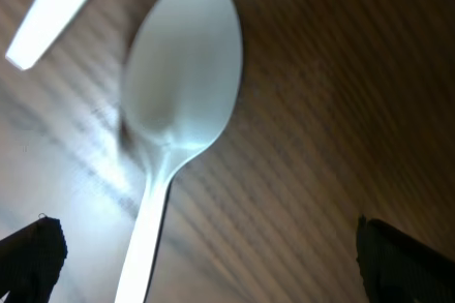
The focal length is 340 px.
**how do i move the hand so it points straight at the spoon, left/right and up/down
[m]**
0.01 m left / 0.03 m up.

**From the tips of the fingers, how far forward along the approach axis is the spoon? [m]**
0.04 m.

